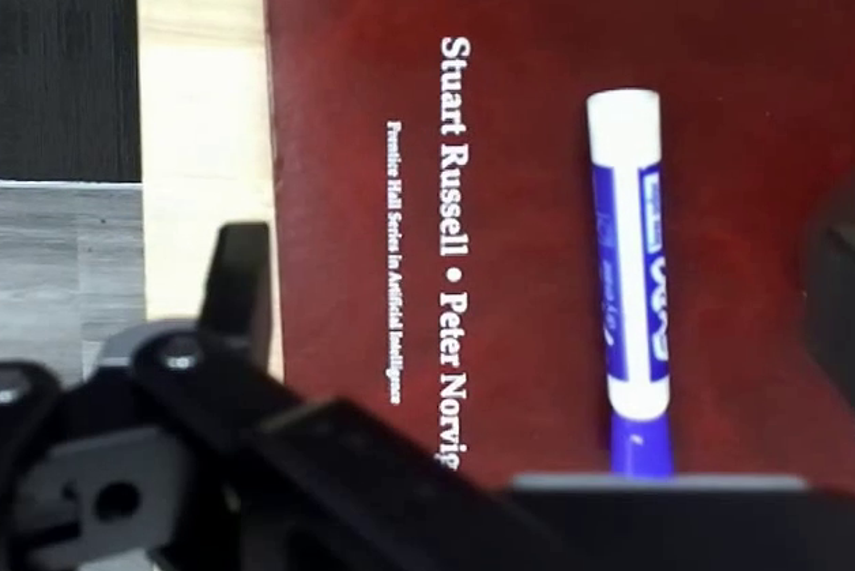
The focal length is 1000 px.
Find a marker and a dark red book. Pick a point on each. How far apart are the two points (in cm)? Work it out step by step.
Marker: pixel (618, 109), depth ≈ 26.7 cm
Dark red book: pixel (848, 23), depth ≈ 27.4 cm
Offset across the image ≈ 6.9 cm
Depth offset = 27.4 − 26.7 = 0.7 cm
Total distance = √(offset across the image² + depth offset²) = √(6.9² + 0.7²) = 6.9 cm
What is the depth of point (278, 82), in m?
0.280
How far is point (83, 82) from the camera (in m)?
1.210
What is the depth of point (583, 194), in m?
0.288
